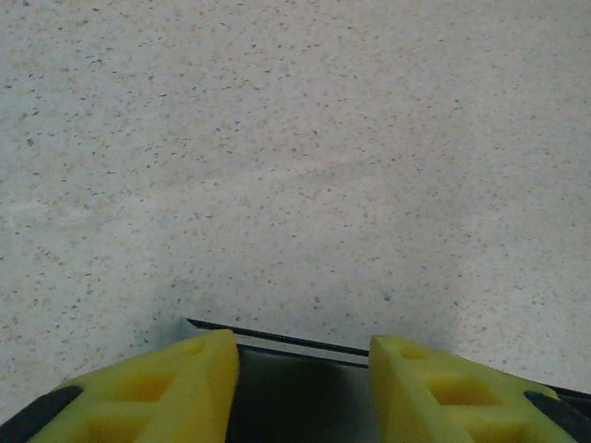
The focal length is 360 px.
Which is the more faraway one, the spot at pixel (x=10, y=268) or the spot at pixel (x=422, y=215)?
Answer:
the spot at pixel (x=422, y=215)
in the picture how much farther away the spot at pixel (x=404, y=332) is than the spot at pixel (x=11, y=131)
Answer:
roughly 6.6 centimeters
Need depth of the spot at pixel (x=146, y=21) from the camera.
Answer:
roughly 28.3 centimeters
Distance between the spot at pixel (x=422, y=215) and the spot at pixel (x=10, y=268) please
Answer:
roughly 31.9 centimeters
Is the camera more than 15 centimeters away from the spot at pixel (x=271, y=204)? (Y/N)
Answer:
Y
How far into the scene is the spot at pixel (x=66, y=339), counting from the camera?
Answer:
roughly 22.9 centimeters
